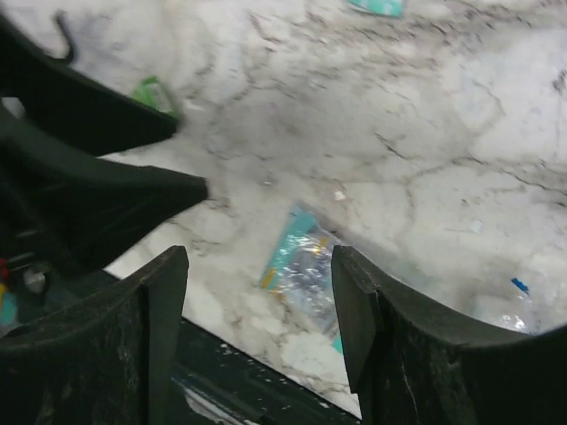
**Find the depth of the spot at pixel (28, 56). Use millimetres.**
177 mm

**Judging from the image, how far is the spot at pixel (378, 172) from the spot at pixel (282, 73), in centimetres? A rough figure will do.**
9 cm

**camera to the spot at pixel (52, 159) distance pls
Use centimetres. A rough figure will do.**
14 cm

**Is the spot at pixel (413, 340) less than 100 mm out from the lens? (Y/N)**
Y

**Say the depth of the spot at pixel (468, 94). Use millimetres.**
216 mm

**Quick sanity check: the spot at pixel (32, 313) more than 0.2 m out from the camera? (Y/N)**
Y

